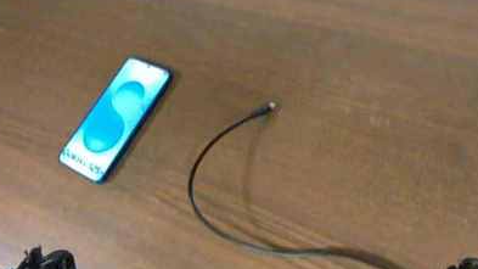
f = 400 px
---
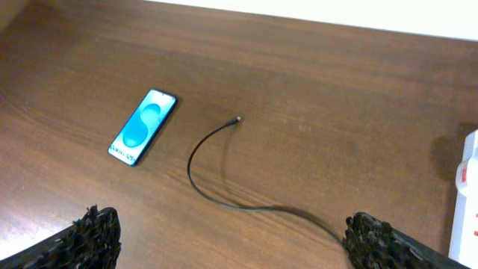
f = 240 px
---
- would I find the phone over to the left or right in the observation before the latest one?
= left
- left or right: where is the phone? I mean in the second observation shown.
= left
